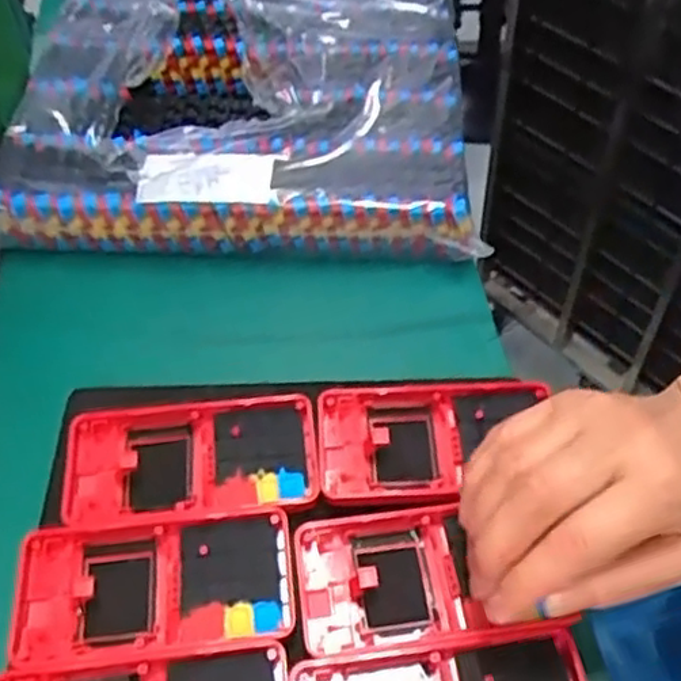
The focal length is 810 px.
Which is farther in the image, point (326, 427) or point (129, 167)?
point (129, 167)

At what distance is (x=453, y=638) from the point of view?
1.135 feet

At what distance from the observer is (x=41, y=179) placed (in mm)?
501

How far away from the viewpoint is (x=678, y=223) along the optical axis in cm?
87.7

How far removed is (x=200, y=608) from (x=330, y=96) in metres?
0.339

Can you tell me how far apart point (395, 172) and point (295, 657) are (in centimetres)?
28.3

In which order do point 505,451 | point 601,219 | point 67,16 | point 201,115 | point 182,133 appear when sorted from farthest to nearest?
point 601,219, point 67,16, point 201,115, point 182,133, point 505,451

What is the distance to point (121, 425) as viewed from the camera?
421mm

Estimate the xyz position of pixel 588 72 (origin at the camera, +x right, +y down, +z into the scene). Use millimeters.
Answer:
(281, -304, 910)

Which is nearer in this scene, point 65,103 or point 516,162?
point 65,103

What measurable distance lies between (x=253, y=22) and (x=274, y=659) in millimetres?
459

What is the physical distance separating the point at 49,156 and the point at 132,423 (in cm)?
20.4

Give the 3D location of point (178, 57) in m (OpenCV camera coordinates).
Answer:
(-0.122, -0.212, 0.606)

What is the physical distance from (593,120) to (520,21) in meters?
0.142

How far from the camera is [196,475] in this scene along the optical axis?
0.411m

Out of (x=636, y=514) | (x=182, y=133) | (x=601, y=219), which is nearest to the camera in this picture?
(x=636, y=514)

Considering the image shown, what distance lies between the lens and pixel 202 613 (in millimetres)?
359

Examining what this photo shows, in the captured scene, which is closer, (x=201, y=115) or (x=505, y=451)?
(x=505, y=451)

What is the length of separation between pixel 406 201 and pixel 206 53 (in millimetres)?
223

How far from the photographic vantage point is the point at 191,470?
417 millimetres

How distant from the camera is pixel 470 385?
42.6cm

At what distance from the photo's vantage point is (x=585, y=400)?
33.5 cm

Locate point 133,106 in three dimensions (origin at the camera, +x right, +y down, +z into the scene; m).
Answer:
(-0.138, -0.156, 0.539)
